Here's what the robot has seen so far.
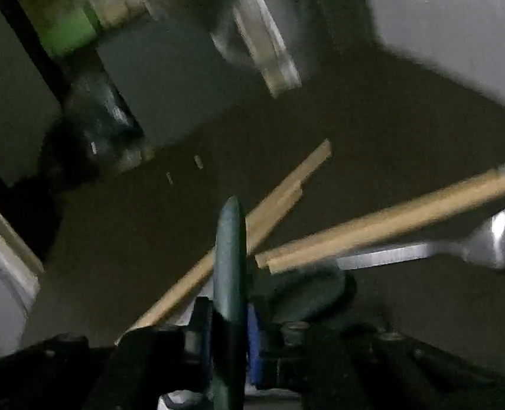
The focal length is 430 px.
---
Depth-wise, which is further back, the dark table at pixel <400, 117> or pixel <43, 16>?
pixel <43, 16>
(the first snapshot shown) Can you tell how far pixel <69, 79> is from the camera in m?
1.840
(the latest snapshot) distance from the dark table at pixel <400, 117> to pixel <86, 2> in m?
1.822
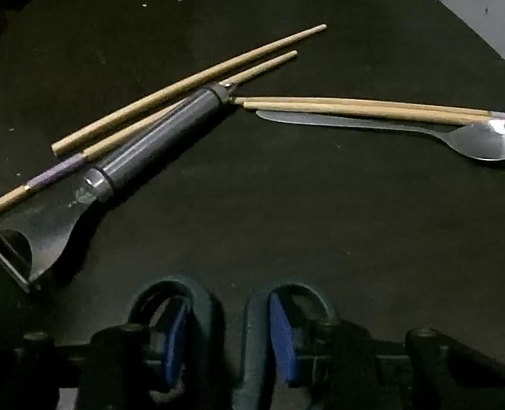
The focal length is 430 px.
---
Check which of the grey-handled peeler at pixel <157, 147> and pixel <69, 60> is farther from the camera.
pixel <69, 60>
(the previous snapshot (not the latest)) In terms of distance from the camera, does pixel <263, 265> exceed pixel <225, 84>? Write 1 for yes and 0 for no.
0
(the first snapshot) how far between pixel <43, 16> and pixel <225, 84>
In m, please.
1.154
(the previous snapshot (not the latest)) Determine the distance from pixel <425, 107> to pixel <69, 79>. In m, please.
1.846
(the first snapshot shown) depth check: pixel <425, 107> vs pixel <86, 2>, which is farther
pixel <86, 2>
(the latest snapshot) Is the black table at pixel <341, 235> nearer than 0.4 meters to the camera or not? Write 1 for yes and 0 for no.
1
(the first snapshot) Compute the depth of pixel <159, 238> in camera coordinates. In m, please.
0.388
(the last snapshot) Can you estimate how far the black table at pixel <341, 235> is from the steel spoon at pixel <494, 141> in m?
0.115
